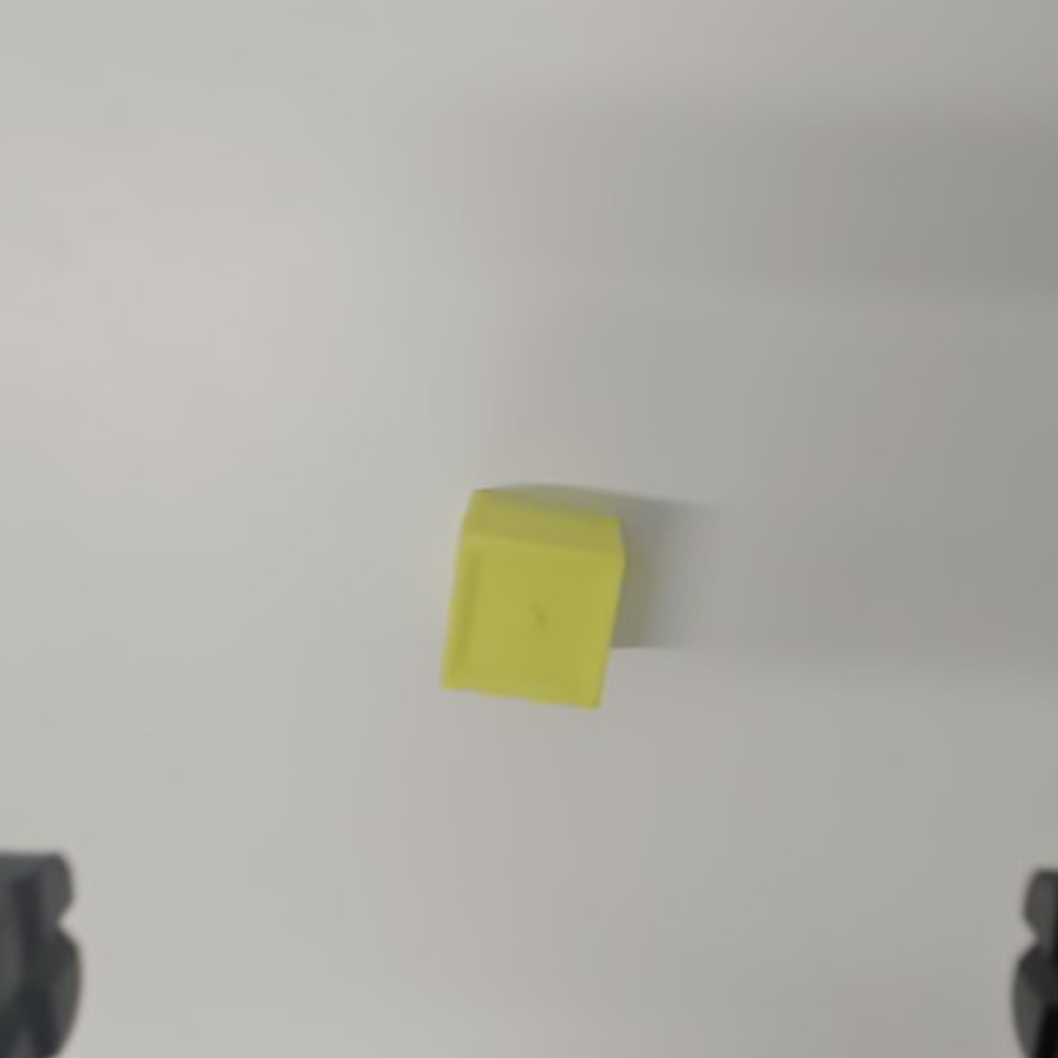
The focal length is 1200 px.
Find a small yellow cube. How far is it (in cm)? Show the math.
Location: (536, 600)
Edges: (454, 584), (618, 609)
Size in pixels = sqrt((618 - 454)**2 + (609 - 584)**2) = 166 px
Real size ~ 5.3 cm
Depth = focal length * real size / size in pixels = 1200 * 5.3 / 166 = 38.3 cm
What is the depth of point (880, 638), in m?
0.445
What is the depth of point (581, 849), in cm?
47.4
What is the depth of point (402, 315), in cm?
41.2
